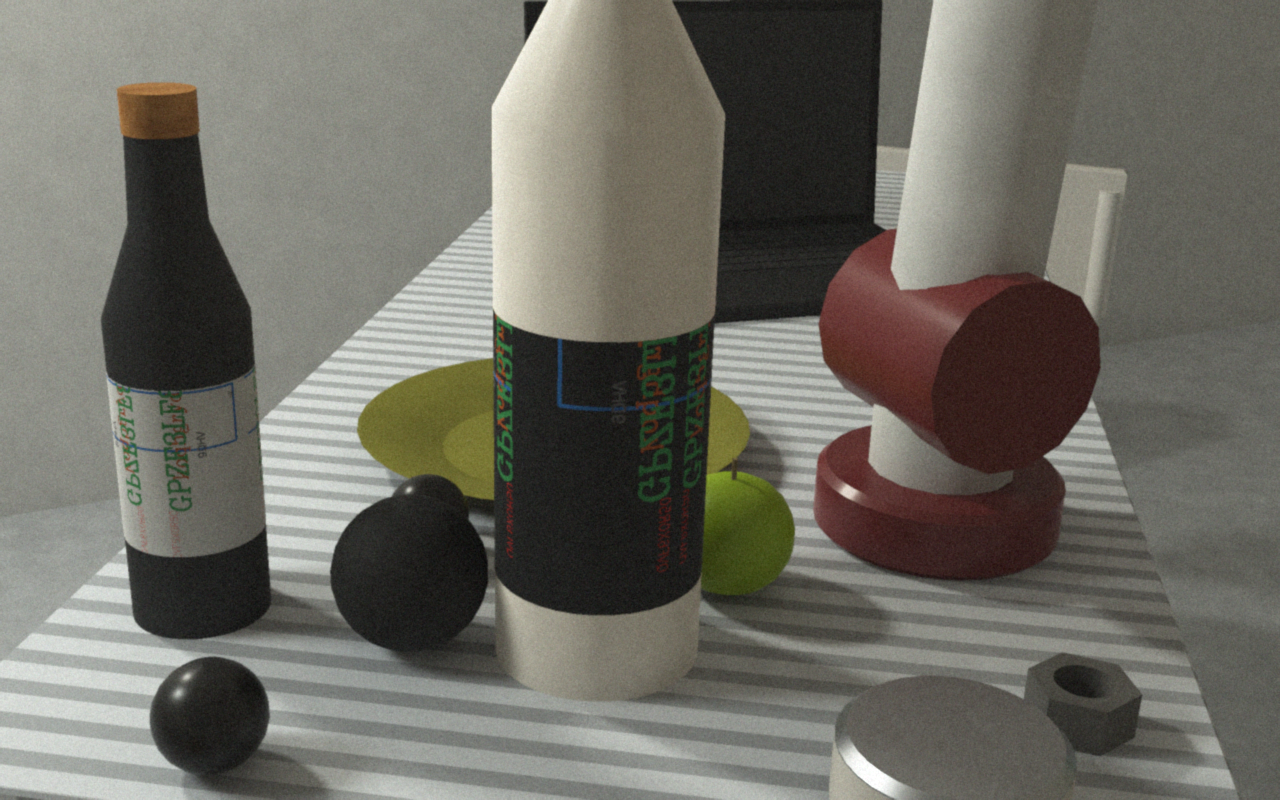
From where this photo was taken, how far away is the nut seen at (1086, 701)?
About 56.8 cm.
The spot at (435, 268) and the nut seen at (1086, 701): distance?
It's about 72.3 cm.
Check which of the bottle seen at (182, 388) and the spot at (1009, 420) is farther from the camera.
I think the spot at (1009, 420).
The ball seen at (209, 716) closer than 22 cm to the lens?
No
Work out how far the spot at (435, 268) is from the camera's viewpoint.
I'd say 116.7 cm.
How far are the spot at (726, 487) and the bottle seen at (182, 388) from each other?
Best guess: 24.0 cm.
How far from the camera would you say the spot at (507, 423) is?
57.0 cm or so.
